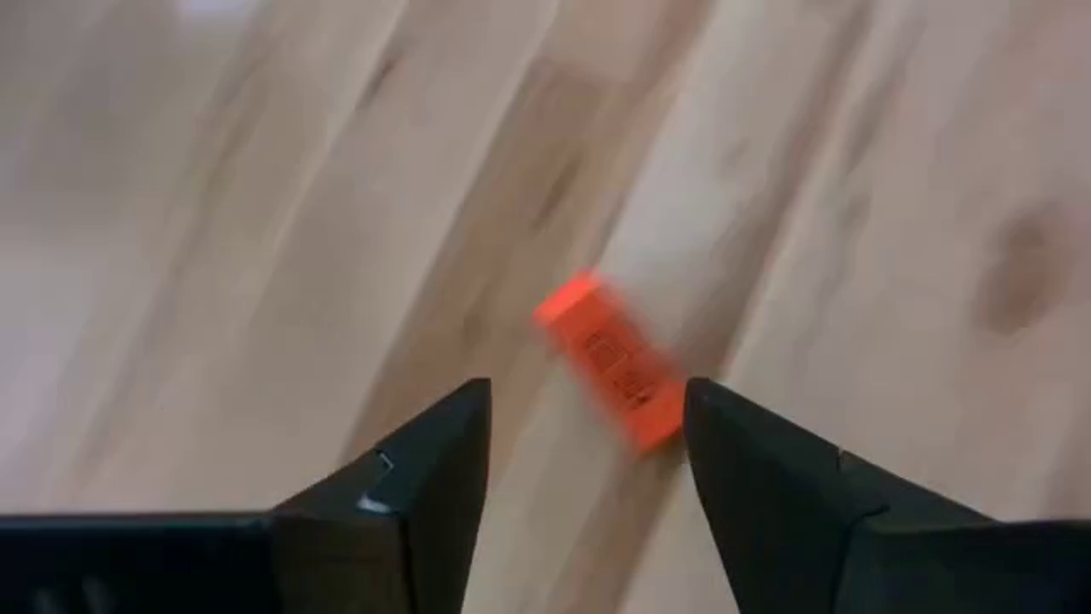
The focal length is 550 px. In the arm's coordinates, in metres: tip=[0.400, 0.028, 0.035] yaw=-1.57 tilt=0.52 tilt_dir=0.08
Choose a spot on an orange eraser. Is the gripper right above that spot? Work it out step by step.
Orange eraser: pixel (582, 314)
Where the gripper would land: (593, 408)
Offset right in the picture ≈ -0.003 m
Offset up in the picture ≈ 0.025 m
Picture right, in the arm's axes = (cos(yaw), sin(yaw)) = (cos(-1.57), sin(-1.57)) = (0.001, -1.000)
Picture up, in the arm's axes = (-sin(yaw), cos(yaw)) = (1.000, 0.001)
Move = offset right × picture right + offset up × picture up = -0.003 × (0.001, -1.000) + 0.025 × (1.000, 0.001) = (0.025, 0.003) m
Goal = tip + move = (0.400, 0.028) + (0.025, 0.003) = (0.425, 0.031) m
Distance to move = √(0.025² + 0.003²) = 0.025 m
Lined up (within 0.02 m)? 0.025 ≥ 0.02, so no
